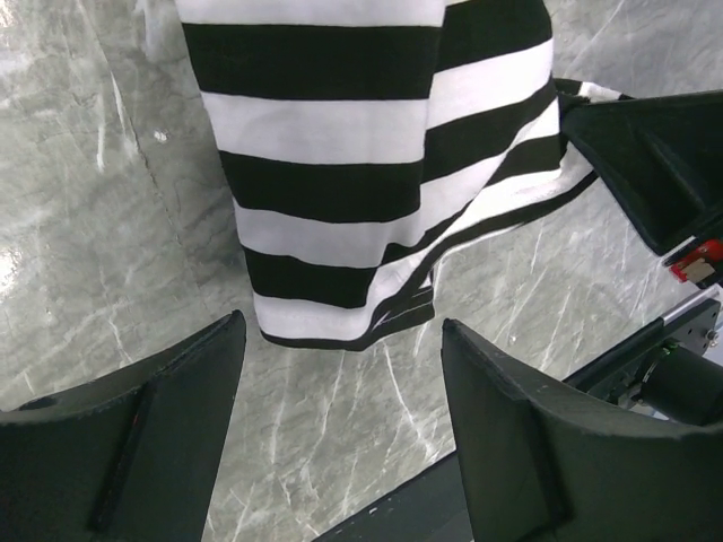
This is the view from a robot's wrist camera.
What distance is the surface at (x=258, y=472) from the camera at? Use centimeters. 23.3 centimeters
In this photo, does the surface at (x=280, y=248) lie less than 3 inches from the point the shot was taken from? no
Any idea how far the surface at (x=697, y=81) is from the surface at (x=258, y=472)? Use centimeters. 36.8 centimeters
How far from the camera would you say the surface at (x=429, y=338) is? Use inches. 10.2 inches
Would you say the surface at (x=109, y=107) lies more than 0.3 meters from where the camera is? no
